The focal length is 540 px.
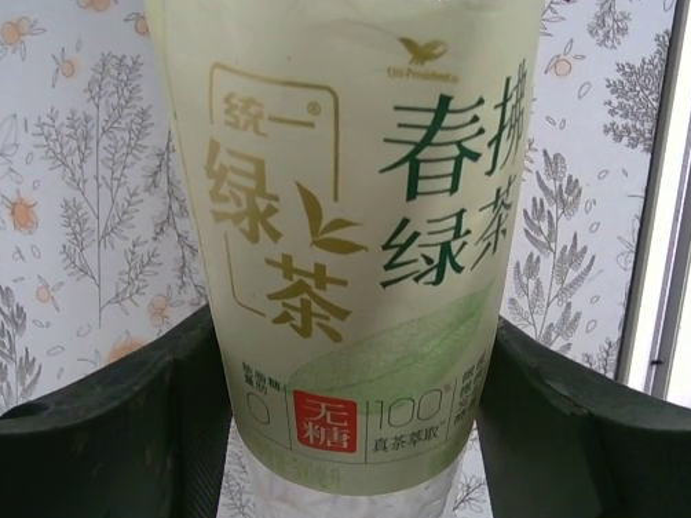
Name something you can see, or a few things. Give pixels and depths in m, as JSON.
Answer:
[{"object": "pale yellow label", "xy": [340, 256], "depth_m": 0.075}]

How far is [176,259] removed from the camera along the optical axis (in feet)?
0.990

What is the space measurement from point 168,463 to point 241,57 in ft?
0.224

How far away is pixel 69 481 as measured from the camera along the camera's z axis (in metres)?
0.064

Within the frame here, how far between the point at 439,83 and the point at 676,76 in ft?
0.766

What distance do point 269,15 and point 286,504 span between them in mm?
110

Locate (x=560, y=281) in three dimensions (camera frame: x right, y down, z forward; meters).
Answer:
(0.105, 0.011, 0.262)

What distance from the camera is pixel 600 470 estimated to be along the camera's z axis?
7.0cm

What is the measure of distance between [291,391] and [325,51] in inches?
2.36

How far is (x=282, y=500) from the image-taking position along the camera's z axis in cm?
12.9

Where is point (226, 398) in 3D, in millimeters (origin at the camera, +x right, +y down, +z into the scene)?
(-27, 32, 124)

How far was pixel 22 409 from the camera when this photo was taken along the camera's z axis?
74 millimetres

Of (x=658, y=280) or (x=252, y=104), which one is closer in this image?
(x=252, y=104)

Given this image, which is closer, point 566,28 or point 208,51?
point 208,51

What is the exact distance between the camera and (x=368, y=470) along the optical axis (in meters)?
0.109

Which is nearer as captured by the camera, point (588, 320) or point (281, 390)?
point (281, 390)

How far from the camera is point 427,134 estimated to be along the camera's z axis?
0.213ft

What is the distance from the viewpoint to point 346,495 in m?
0.116
